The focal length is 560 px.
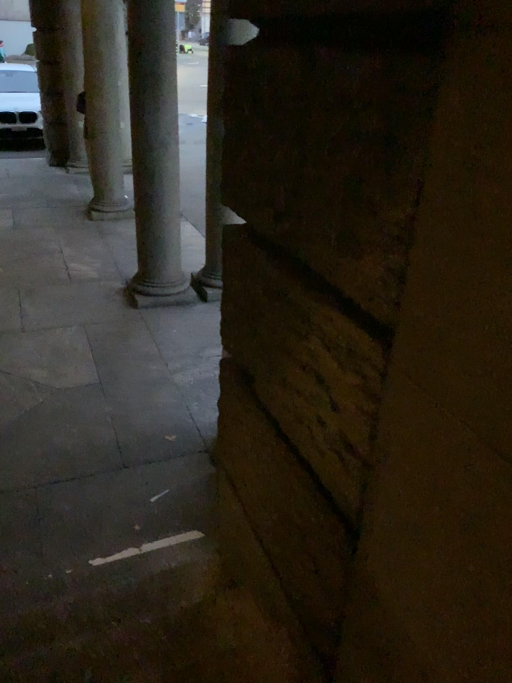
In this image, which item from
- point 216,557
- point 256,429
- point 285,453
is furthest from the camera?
point 216,557

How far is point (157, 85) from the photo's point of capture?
4719 millimetres

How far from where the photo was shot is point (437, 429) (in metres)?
0.88

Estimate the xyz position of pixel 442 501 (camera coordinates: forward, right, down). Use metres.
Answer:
(0.89, 0.30, 0.26)

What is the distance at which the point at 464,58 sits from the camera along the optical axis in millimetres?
732

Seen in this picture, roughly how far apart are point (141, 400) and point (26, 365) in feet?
3.34

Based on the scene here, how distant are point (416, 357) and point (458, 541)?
0.29m

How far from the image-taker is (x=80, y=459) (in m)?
3.36

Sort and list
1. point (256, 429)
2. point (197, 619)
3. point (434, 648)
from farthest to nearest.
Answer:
point (197, 619) > point (256, 429) > point (434, 648)

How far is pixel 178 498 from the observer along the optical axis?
305cm

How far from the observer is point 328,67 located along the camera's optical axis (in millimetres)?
1118

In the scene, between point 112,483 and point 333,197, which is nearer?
point 333,197

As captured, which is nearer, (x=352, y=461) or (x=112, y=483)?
(x=352, y=461)

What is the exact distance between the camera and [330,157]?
1149 millimetres

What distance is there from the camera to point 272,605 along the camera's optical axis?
1901 mm

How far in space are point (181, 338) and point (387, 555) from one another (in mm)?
3777

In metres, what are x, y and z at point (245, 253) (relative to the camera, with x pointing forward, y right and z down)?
(1.70, -0.03, -0.24)

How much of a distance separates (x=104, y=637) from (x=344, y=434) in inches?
47.6

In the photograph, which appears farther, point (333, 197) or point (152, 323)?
point (152, 323)

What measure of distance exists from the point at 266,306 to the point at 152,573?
1385 mm

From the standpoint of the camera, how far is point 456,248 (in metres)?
0.79

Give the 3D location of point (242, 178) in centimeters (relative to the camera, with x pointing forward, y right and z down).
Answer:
(159, -3, -44)

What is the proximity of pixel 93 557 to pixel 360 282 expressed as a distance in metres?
2.07
